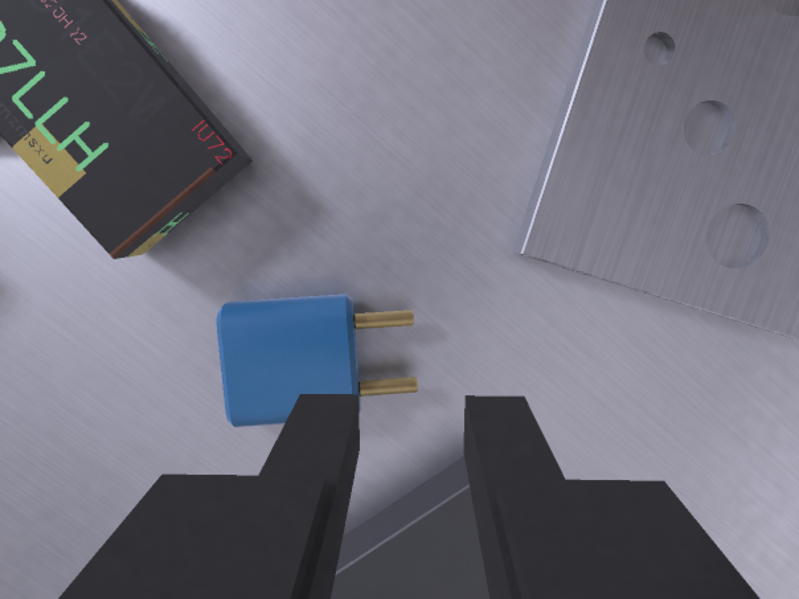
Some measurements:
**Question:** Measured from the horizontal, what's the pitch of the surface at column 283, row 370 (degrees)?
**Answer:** 0

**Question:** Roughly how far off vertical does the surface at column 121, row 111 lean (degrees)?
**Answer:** 90

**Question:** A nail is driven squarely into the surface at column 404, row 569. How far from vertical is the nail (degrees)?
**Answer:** 0

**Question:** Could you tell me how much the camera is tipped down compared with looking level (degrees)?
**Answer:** 82

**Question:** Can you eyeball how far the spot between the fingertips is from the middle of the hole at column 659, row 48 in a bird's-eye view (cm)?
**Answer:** 11

